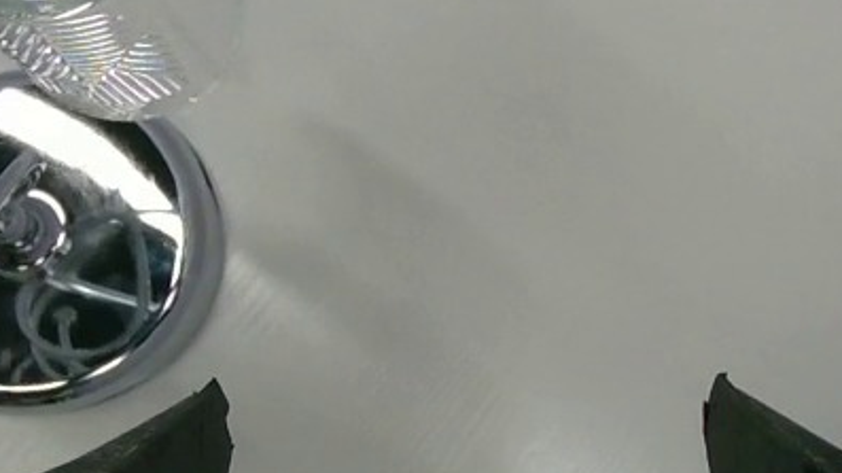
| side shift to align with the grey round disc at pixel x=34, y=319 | Left: 18.1 centimetres |
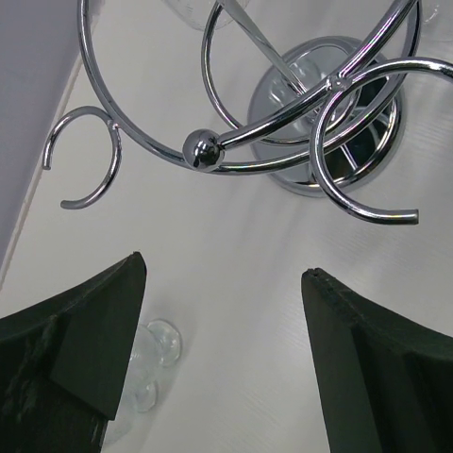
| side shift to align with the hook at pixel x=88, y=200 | Left: 5.9 centimetres |
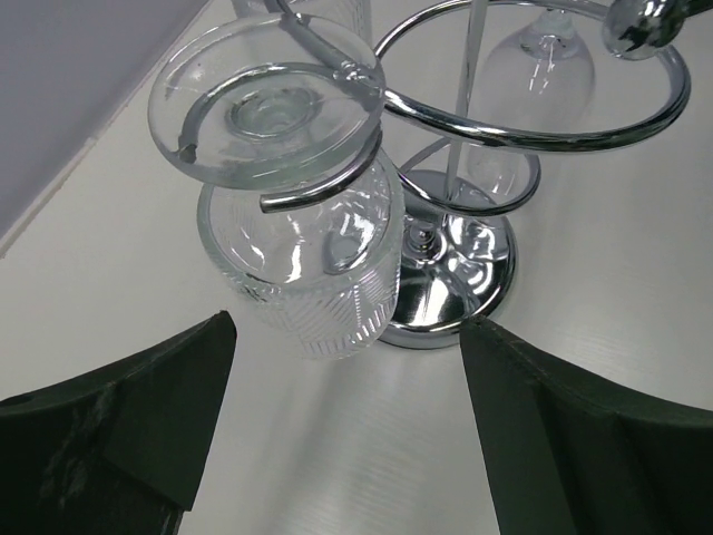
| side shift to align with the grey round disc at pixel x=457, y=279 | Right: 7.7 centimetres |
